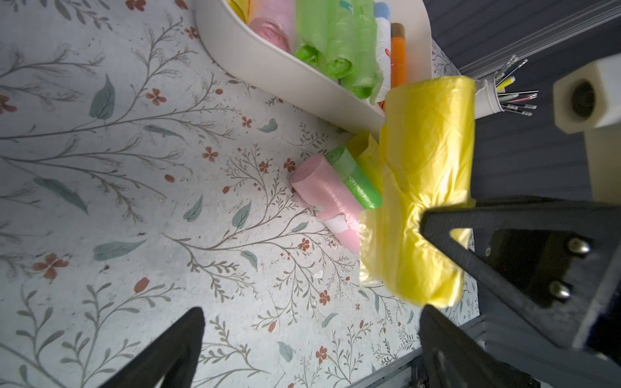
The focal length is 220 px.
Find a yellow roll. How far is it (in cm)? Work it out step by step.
Pixel: (428, 134)
Edge pixels: (406, 300), (430, 80)
Apparent size = sqrt((430 - 406)^2 + (300 - 80)^2) = 221 px
Actual size: about 12.1 cm
Depth = focal length * actual size / apparent size = 220 * 12.1 / 221 = 12.0 cm
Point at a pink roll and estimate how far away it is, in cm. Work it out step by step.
Pixel: (318, 185)
Edge pixels: (318, 217), (350, 192)
Apparent size = sqrt((350 - 318)^2 + (217 - 192)^2) = 41 px
Actual size: about 4.9 cm
Depth = focal length * actual size / apparent size = 220 * 4.9 / 41 = 26.3 cm
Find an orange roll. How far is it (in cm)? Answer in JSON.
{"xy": [397, 30], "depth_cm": 39.2}
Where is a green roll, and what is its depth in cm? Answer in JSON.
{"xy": [339, 158], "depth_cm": 27.7}
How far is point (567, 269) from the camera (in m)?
0.095
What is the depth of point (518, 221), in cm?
10.1
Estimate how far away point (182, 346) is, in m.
0.079
